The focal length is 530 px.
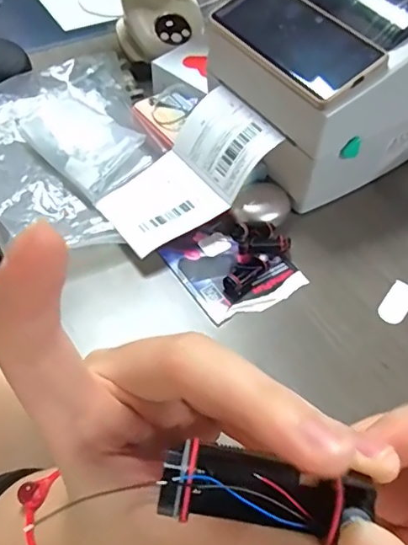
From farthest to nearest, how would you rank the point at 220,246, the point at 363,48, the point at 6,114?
the point at 6,114 → the point at 220,246 → the point at 363,48

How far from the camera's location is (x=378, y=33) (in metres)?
0.464

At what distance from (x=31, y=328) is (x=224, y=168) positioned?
418 mm

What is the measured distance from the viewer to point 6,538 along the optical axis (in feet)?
0.777

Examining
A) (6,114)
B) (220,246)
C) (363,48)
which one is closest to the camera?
(363,48)

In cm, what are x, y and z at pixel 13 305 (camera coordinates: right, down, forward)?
(-3.8, 0.7, 10.7)

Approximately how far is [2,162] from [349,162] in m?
0.361

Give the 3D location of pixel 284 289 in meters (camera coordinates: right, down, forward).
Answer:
(0.075, 0.016, 0.487)

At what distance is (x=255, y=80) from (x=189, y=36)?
0.695ft

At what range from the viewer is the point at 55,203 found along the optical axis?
0.543 metres

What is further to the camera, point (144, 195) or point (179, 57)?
point (179, 57)

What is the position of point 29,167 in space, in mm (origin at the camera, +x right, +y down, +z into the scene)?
(-185, -111, 571)

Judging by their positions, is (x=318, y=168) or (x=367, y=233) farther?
(x=367, y=233)

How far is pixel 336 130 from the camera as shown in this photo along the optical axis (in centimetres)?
45.8

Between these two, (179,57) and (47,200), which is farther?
(179,57)

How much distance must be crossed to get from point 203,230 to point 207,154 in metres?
0.075

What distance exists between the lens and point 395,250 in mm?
525

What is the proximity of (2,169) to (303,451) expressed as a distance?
53.3 cm

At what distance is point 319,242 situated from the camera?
0.526 m

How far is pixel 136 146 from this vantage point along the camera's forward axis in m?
0.557

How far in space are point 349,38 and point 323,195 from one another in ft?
0.472

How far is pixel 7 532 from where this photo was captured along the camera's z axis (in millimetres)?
238

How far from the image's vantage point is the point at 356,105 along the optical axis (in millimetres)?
454
